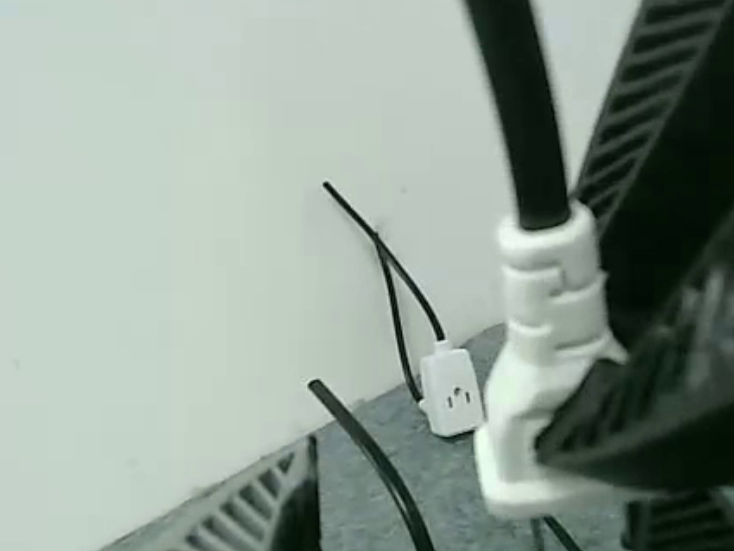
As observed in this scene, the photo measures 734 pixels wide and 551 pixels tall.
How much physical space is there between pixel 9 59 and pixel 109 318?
0.15m

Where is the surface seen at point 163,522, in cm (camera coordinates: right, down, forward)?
(-13.0, 15.8, 49.7)

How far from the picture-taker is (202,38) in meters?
0.47

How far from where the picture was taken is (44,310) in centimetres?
45.6

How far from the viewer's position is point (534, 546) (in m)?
0.37

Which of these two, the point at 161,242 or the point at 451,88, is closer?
the point at 161,242

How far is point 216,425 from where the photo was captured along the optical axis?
0.52 m

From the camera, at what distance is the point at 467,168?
568 millimetres

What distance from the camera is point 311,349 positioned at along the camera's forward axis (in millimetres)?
537

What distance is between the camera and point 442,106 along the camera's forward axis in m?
0.55

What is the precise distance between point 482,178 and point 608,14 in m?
0.16

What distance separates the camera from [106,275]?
0.47m

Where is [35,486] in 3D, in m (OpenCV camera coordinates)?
(-0.198, 0.126, 0.471)

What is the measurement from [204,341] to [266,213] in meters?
0.09

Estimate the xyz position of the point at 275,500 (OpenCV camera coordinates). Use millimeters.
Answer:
(-12, 30, 104)

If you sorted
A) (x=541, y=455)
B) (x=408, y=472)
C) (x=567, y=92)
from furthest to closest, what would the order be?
(x=567, y=92)
(x=408, y=472)
(x=541, y=455)

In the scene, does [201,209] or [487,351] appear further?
[487,351]

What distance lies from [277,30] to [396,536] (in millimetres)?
306

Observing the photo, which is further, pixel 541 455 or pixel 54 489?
pixel 54 489

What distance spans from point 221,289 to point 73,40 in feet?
0.53

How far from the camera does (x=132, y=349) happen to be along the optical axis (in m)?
0.48

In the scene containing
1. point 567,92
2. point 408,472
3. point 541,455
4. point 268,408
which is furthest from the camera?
point 567,92

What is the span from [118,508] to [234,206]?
0.20 m
